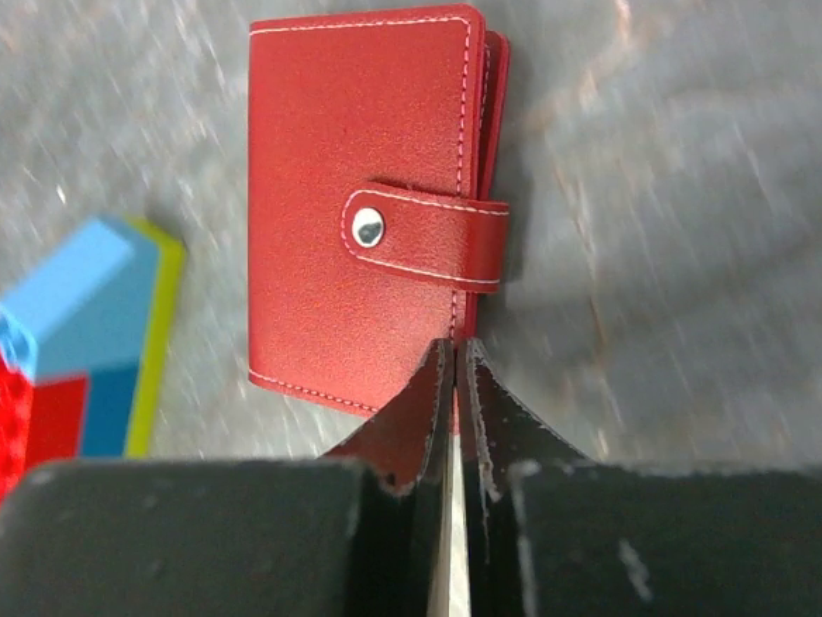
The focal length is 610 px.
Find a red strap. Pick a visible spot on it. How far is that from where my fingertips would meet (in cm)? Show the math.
Where the fingertips would meet: at (458, 351), depth ≈ 14.9 cm
Red strap: at (442, 235), depth ≈ 14.3 cm
Forward = object depth - fingertip depth = 14.3 - 14.9 = -0.6 cm
Right of the fingertips ≈ -0.4 cm
Down from the fingertips ≈ -2.8 cm
Total distance = sqrt(forward^2 + right^2 + down^2) = sqrt((-0.6)^2 + (-0.4)^2 + (-2.8)^2) = 2.9 cm
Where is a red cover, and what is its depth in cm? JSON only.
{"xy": [376, 85], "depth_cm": 15.0}
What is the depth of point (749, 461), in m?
0.126
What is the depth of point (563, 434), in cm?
14.9
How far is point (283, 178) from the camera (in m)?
0.170
